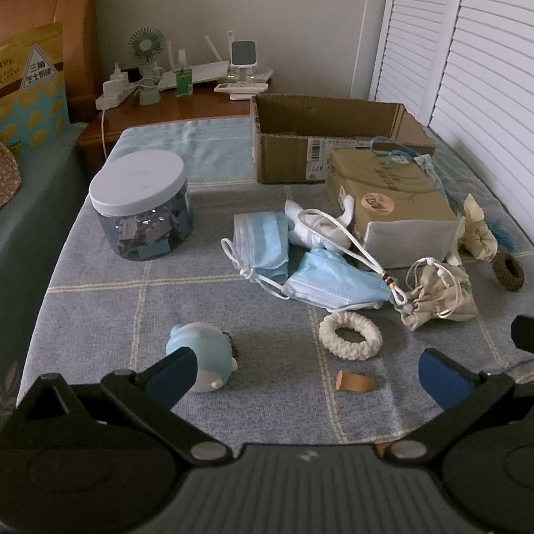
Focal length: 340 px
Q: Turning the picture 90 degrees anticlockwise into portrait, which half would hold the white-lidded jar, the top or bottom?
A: Bottom
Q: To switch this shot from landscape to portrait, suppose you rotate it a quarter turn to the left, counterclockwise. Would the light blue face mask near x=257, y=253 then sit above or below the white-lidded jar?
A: Above
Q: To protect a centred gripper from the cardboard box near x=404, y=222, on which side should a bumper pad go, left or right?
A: Right
